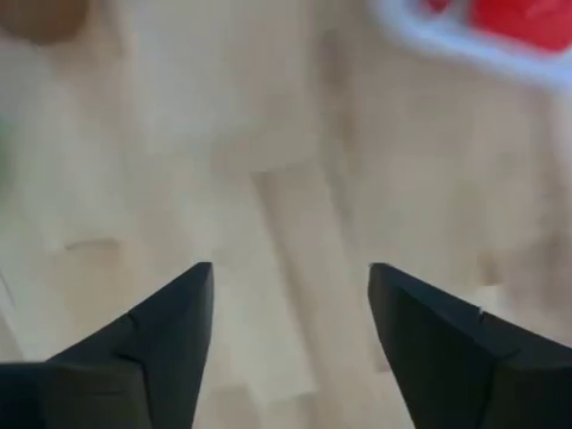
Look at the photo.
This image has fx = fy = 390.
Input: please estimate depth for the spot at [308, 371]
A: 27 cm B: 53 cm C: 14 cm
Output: A: 27 cm
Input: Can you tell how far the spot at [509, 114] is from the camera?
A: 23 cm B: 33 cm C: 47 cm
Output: A: 23 cm
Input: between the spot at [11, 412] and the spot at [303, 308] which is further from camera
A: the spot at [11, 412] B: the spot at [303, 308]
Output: B: the spot at [303, 308]
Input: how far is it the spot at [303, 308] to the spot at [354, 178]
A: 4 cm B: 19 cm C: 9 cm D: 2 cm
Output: C: 9 cm
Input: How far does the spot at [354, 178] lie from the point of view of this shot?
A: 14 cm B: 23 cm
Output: B: 23 cm
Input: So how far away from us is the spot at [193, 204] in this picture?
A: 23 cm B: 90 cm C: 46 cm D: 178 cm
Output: A: 23 cm
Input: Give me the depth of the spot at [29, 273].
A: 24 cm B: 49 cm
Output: A: 24 cm
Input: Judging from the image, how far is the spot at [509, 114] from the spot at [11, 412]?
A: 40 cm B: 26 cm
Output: B: 26 cm
